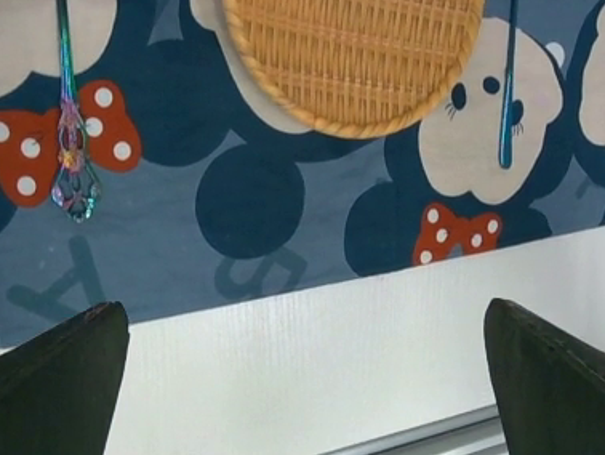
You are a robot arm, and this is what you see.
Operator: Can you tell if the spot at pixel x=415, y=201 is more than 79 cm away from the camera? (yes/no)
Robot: No
